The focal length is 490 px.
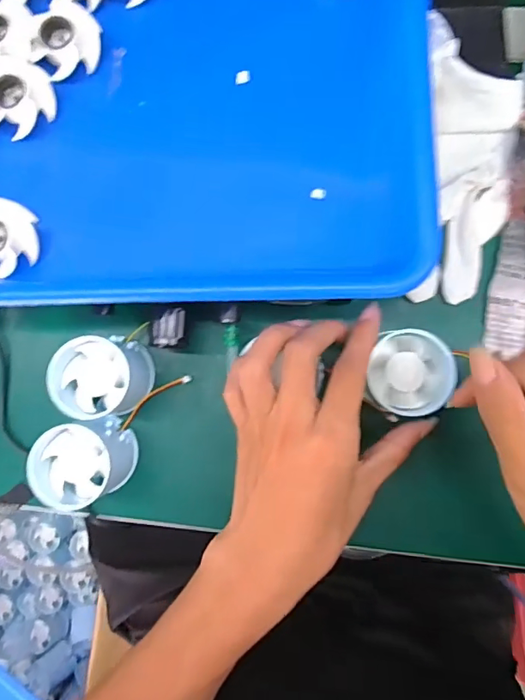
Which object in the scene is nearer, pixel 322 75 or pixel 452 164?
pixel 322 75

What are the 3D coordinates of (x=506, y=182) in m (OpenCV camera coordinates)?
(0.167, -0.115, 0.336)

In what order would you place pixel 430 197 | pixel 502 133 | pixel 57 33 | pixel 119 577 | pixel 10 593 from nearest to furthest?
pixel 430 197, pixel 57 33, pixel 502 133, pixel 119 577, pixel 10 593

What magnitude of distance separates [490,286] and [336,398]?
156mm

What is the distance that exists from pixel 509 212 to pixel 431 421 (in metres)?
0.160

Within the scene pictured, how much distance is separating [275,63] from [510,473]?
0.268 m

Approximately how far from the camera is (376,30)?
0.280 metres

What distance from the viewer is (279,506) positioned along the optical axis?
258mm

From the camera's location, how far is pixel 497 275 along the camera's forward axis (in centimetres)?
33.9

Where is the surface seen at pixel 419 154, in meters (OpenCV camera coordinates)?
(0.085, -0.105, 0.262)

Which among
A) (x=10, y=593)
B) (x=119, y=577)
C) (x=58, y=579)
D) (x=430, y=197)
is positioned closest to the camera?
(x=430, y=197)

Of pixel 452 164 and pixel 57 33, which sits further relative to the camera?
pixel 452 164

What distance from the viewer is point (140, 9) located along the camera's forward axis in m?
0.300

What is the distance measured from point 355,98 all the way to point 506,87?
0.122m

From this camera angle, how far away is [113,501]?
360 mm

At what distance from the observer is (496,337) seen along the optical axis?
340mm

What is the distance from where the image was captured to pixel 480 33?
0.341 meters

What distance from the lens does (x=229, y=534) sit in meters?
0.283

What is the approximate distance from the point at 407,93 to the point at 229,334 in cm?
17.8

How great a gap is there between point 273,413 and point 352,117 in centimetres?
17.7

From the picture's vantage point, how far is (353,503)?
0.272 m

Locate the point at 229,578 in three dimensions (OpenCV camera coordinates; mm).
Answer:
(-18, 124, 276)
